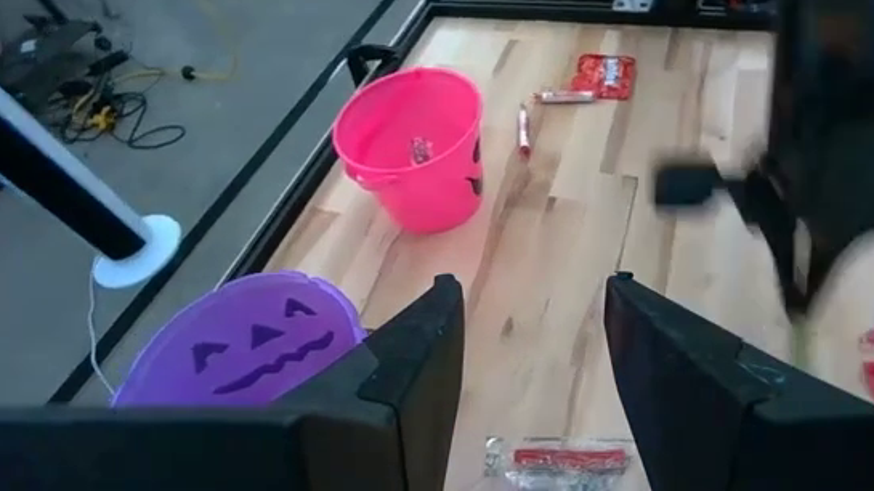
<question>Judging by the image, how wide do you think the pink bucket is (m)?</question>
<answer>0.136 metres</answer>
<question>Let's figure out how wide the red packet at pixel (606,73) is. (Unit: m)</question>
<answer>0.072 metres</answer>
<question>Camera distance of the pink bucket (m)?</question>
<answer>0.575 metres</answer>
